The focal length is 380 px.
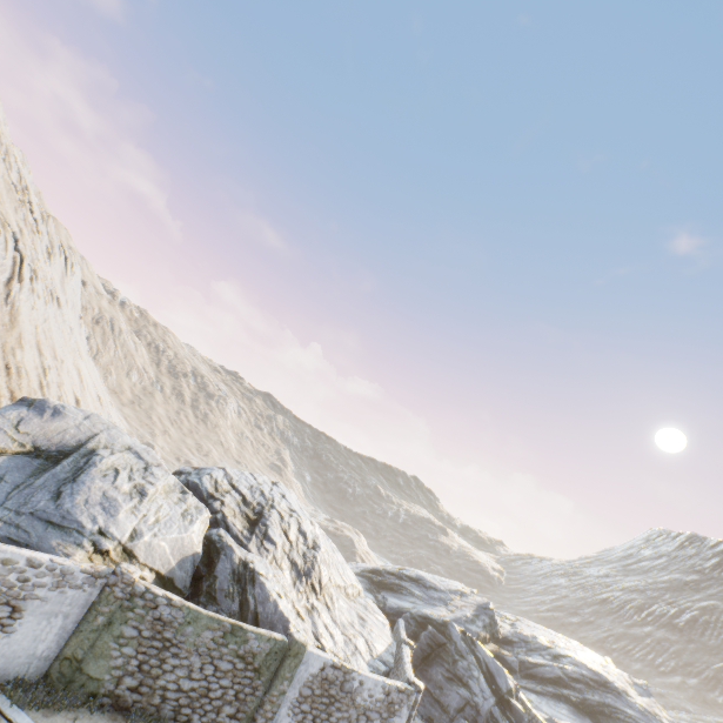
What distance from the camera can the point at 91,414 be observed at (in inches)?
678

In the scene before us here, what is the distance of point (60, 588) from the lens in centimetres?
1027

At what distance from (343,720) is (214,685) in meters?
5.18

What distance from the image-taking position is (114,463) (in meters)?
15.2

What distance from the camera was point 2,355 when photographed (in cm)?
2746

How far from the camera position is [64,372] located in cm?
3621

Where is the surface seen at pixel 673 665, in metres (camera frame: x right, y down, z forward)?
(62.76, 61.43, 76.36)

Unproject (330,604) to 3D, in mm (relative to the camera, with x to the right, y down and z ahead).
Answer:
(-1721, 13686, 21120)

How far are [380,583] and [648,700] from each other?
872 inches

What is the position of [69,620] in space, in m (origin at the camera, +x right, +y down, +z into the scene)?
(-8.13, 7.22, 10.43)

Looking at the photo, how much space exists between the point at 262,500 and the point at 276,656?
1179cm

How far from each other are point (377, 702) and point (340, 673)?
85.6 inches

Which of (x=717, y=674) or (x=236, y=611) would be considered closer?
(x=236, y=611)

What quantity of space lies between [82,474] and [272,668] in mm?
9463

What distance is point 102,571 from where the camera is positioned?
10897 mm

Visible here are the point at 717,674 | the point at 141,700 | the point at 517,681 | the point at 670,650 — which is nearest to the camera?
the point at 141,700

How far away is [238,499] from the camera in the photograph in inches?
880

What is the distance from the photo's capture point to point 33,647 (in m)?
9.97

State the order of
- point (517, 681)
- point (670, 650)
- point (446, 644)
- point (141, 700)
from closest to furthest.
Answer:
point (141, 700), point (446, 644), point (517, 681), point (670, 650)

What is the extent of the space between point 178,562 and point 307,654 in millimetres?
5887

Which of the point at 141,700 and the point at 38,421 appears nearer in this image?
the point at 141,700

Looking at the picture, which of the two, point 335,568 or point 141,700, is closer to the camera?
point 141,700

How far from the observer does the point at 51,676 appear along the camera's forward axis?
33.2 ft
